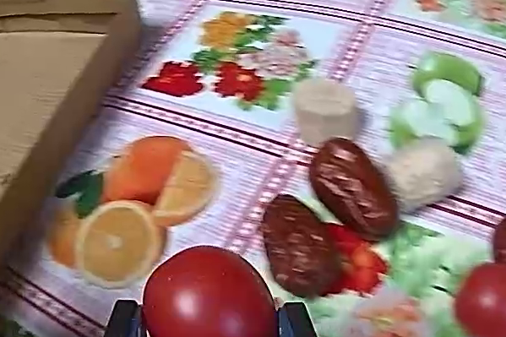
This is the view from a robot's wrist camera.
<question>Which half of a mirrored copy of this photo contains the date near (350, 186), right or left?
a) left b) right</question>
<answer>a) left</answer>
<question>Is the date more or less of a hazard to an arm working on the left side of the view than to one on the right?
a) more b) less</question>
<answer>b) less</answer>
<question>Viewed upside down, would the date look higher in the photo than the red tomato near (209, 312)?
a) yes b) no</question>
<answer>b) no</answer>
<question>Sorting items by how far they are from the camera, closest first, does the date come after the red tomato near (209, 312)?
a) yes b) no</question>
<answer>a) yes</answer>
